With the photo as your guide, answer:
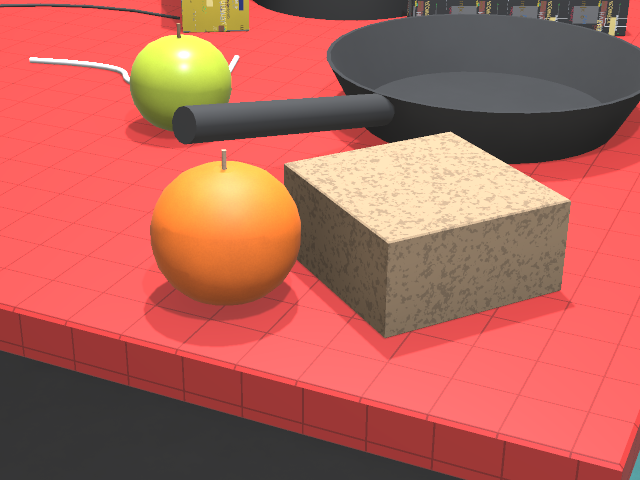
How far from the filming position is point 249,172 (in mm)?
595

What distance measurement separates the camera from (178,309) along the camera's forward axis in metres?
0.611

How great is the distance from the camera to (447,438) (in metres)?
0.526

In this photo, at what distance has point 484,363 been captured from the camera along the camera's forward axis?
22.32 inches

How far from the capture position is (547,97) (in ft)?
2.975

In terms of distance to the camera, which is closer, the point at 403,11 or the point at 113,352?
the point at 113,352

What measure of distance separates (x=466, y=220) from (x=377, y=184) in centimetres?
6.1

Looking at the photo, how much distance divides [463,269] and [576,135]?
233 mm

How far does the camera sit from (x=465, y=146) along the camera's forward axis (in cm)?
67.6

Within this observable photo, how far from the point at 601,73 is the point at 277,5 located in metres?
0.355

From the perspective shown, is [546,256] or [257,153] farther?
[257,153]

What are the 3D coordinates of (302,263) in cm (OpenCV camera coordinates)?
(-1.0, 1.3, 65.6)

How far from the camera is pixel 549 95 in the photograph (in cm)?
91.1

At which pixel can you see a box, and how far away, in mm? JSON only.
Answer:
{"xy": [427, 231], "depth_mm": 574}

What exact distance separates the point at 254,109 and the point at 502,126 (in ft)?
0.562

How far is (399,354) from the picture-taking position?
574mm

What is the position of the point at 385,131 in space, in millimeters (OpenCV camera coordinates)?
(46, -76, 819)

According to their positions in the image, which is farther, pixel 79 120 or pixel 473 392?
pixel 79 120
